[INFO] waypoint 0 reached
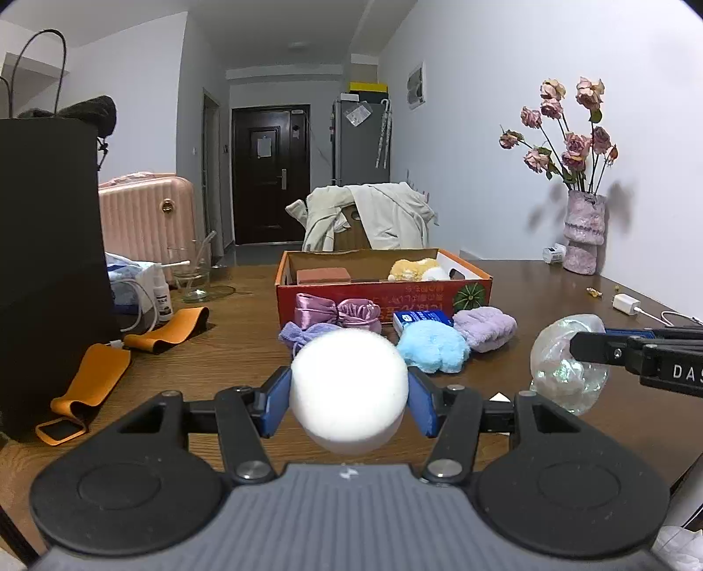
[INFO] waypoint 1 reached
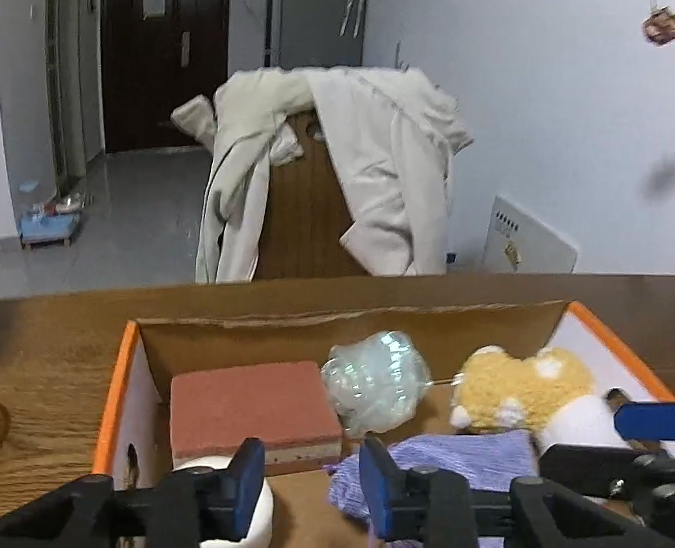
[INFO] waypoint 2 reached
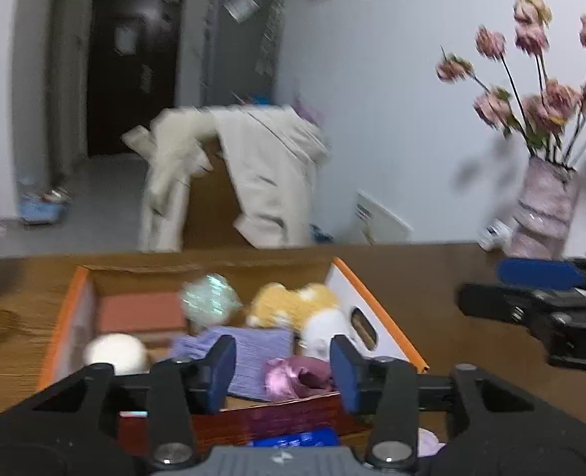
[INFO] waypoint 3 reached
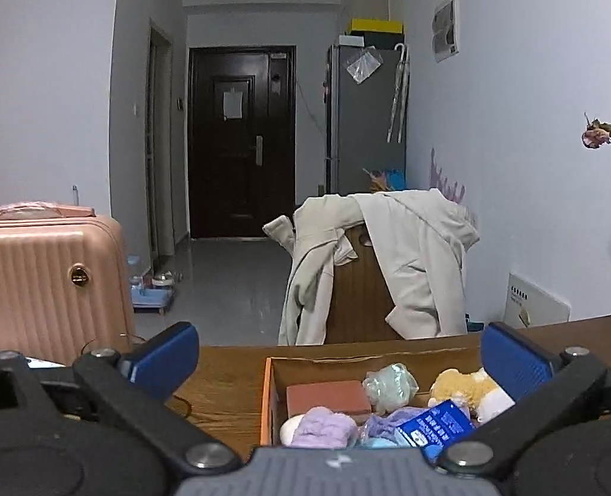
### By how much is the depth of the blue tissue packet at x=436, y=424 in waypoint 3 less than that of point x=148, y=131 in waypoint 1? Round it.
370 centimetres.

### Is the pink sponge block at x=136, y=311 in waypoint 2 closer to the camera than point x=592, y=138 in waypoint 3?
Yep.

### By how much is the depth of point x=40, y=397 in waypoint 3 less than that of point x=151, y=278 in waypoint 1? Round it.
197 centimetres.

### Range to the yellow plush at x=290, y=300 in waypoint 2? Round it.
Around 43 centimetres.

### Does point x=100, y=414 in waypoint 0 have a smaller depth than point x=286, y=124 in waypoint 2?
Yep.

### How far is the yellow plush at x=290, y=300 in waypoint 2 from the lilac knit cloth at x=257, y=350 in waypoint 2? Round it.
Around 8 centimetres.

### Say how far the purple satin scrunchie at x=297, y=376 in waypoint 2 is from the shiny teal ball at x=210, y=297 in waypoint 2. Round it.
Around 16 centimetres.

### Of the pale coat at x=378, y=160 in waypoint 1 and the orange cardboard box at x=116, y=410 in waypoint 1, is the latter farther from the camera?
Nope.

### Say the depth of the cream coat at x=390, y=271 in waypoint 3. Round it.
Around 123 centimetres.

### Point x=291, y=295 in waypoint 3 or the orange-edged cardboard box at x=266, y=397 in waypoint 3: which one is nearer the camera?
The orange-edged cardboard box at x=266, y=397 in waypoint 3.

